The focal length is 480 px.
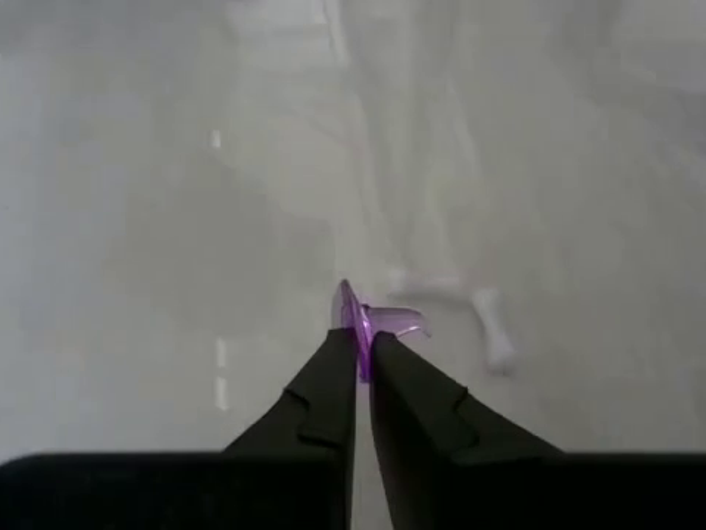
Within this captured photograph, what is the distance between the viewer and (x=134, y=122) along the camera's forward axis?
0.595ft

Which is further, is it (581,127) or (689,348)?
(581,127)

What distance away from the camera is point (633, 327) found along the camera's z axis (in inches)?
5.85

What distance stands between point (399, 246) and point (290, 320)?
0.043 m

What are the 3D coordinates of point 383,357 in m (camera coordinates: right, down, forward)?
(0.006, 0.017, 0.090)

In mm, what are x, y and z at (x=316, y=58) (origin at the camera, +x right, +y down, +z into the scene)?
(-15, -86, 198)

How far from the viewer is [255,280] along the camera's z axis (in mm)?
153

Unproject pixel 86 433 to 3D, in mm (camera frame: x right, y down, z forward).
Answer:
(-77, 48, 131)

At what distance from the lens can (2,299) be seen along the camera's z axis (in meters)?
0.148

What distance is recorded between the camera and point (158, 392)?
0.447 feet

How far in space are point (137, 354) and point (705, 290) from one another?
0.580 feet

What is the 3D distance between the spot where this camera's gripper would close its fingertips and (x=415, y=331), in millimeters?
40

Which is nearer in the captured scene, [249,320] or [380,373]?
[380,373]

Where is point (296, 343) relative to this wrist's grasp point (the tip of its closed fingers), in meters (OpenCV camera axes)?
(-0.019, 0.004, 0.034)

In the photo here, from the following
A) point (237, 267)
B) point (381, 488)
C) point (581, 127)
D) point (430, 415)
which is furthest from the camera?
point (581, 127)

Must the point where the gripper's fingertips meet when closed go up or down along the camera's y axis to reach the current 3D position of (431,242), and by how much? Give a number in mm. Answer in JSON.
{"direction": "up", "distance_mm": 28}

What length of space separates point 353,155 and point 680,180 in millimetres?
114

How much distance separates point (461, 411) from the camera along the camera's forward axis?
2.75 inches

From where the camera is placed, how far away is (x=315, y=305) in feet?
0.490

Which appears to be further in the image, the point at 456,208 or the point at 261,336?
the point at 456,208

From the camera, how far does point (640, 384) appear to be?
0.141 metres

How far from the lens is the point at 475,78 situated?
193 millimetres

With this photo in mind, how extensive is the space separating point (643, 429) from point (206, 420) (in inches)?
4.80

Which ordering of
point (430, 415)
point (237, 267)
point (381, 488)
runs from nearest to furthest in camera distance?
point (430, 415) → point (381, 488) → point (237, 267)

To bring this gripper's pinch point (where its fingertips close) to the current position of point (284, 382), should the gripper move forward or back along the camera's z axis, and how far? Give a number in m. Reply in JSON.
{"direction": "forward", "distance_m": 0.029}

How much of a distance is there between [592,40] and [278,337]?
0.178m

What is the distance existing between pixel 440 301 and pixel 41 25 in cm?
21.4
